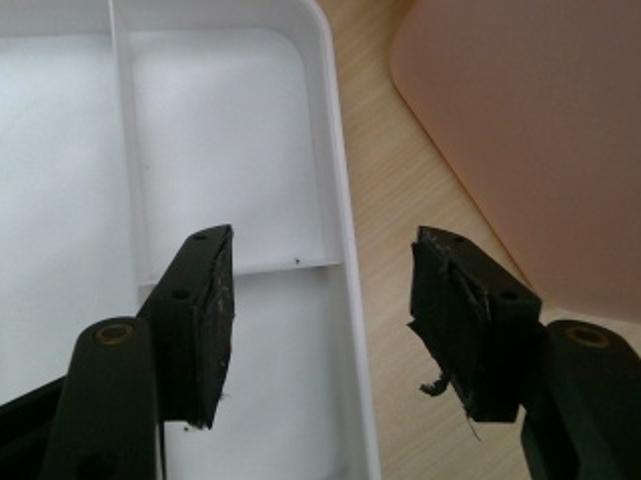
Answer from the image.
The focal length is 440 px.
Q1. how far the white divided tray located at (15, 201) from the spot at pixel (497, 87)
Use inches. Round it. Leave out the unit.
A1. 7

Q2. Find the distance between the spot at pixel (485, 53) and the camera. Use inches. Round it. Leave out the unit.
A2. 6

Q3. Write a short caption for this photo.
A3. Open gripper above a tray's edge

Q4. Please identify which of the spot at pixel (569, 19) and the spot at pixel (497, 87) is nearest the camera.
A4. spot at pixel (569, 19)

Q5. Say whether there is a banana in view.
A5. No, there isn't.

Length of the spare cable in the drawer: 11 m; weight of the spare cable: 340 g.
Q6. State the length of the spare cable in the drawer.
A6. 11 m

Q7. Guess how far the pink box located at (585, 151) is from the lens. Use inches. Round it. Leave out the unit.
A7. 5

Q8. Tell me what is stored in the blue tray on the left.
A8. The tray on the left is white, not blue, and it looks empty apart from a few specks.

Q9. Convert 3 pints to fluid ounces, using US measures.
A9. 48 US fluid ounces

